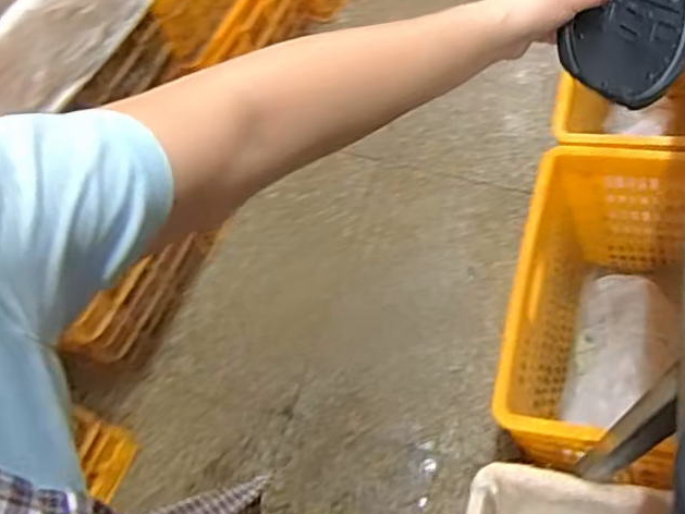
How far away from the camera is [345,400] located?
144.6 cm

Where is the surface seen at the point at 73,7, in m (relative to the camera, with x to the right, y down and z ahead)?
(-0.337, -0.323, 0.910)

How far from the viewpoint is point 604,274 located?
4.546ft

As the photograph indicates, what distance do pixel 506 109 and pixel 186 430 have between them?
3.424 feet

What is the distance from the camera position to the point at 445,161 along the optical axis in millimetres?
1664

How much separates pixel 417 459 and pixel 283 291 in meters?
0.455

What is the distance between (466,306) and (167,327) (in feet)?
2.073

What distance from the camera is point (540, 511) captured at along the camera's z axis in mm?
897

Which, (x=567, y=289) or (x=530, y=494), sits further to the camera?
(x=567, y=289)

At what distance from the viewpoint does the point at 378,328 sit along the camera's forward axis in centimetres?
150.2

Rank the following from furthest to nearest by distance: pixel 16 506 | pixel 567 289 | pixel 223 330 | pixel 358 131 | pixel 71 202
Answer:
pixel 223 330 → pixel 567 289 → pixel 358 131 → pixel 71 202 → pixel 16 506

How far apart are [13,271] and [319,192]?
1.390 meters

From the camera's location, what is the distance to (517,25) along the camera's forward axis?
1.546ft

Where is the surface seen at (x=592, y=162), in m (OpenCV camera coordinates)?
(0.418, -0.155, 1.078)

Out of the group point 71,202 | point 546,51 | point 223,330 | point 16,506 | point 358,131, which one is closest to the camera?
point 16,506

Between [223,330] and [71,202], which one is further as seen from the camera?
[223,330]

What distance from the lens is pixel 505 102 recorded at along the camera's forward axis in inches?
68.11

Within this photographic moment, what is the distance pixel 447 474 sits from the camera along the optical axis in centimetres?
135.5

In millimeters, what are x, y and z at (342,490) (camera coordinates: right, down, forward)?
(14, 427, 1376)

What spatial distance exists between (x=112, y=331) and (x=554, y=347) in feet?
2.565

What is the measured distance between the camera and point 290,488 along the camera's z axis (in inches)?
54.59

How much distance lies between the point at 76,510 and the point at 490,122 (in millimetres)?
1558
